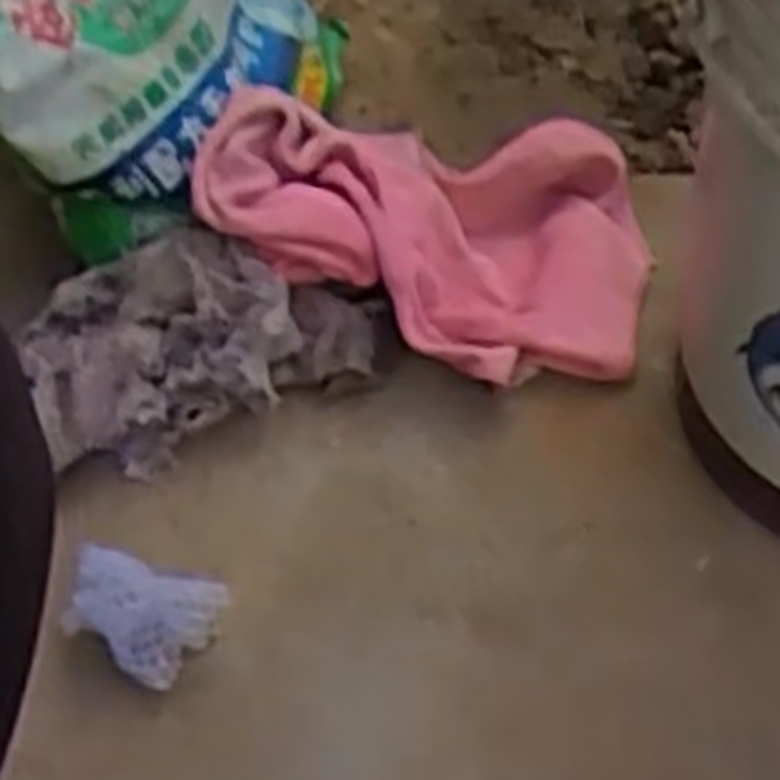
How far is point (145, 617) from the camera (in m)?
0.80
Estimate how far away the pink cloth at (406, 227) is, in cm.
97.0
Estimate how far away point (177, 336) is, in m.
0.90
